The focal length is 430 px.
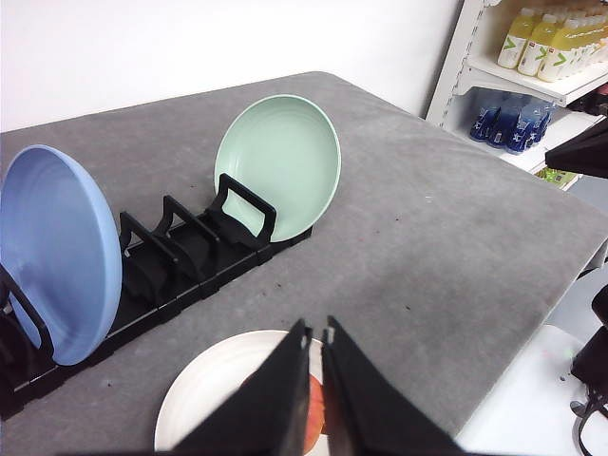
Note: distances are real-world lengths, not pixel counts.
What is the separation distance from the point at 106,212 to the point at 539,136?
193.0 centimetres

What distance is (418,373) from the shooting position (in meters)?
0.483

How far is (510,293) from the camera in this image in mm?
611

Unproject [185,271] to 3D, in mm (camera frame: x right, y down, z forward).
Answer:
(-155, 52, 514)

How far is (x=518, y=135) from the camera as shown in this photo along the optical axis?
1764mm

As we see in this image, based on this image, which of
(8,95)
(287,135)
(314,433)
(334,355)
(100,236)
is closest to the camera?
(334,355)

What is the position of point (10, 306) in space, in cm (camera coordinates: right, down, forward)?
(-30.6, 7.9, 43.4)

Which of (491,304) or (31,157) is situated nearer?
(31,157)

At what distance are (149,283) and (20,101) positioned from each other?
18.63 inches

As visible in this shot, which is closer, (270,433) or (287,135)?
(270,433)

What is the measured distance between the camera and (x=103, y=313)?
1.137 feet

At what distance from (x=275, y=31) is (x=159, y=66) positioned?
311mm

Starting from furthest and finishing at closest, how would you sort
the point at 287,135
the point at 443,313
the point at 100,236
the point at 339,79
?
1. the point at 339,79
2. the point at 287,135
3. the point at 443,313
4. the point at 100,236

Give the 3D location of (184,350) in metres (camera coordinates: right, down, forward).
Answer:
(-0.139, 0.130, 0.458)

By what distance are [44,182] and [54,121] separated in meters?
0.433

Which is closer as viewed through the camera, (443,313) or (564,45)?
(443,313)

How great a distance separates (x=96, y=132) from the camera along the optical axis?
750 millimetres

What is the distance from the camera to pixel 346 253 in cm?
61.9

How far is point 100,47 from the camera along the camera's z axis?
772 millimetres

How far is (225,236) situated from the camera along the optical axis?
0.583 meters

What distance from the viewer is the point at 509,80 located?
1551mm

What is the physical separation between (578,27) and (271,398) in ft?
5.738

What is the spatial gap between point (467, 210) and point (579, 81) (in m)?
1.201
